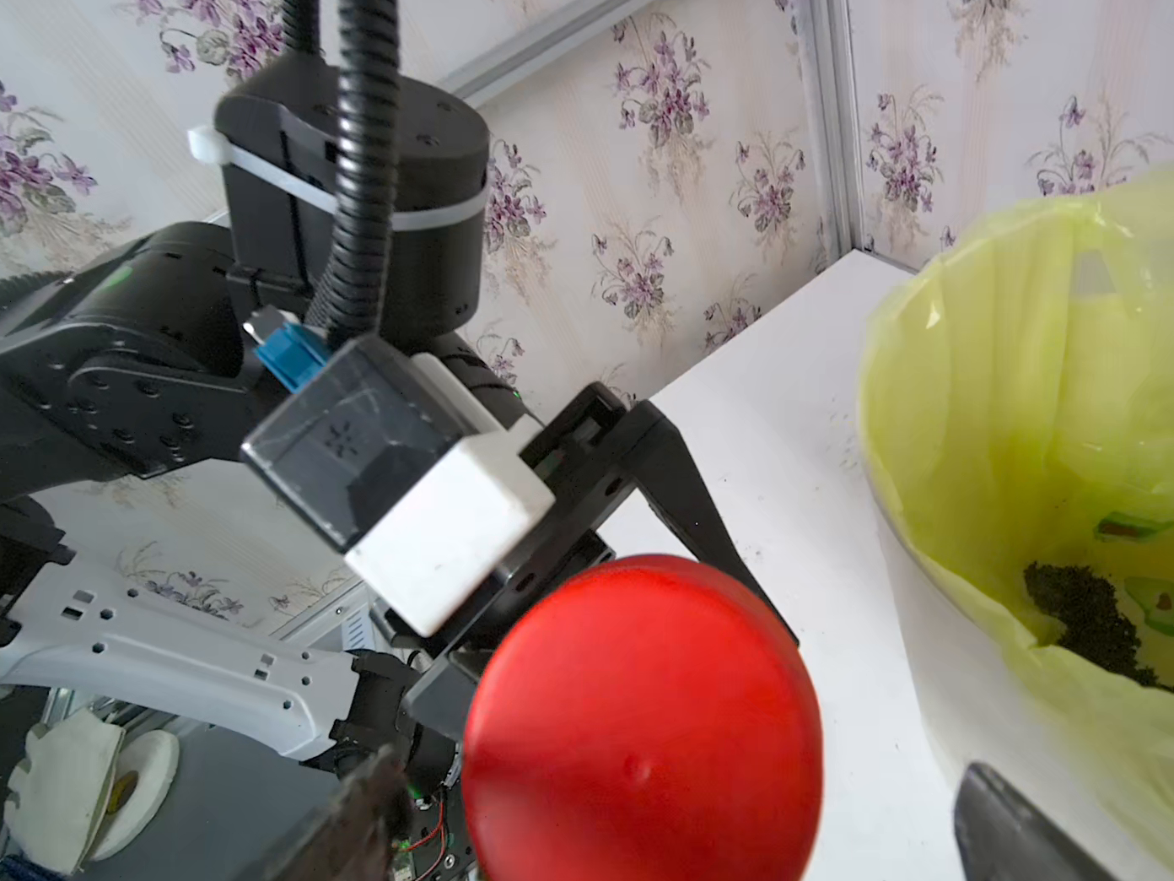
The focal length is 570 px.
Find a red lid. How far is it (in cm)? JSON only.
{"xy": [643, 722], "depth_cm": 9.5}
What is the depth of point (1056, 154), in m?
0.556
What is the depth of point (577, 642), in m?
0.097
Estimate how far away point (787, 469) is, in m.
0.629
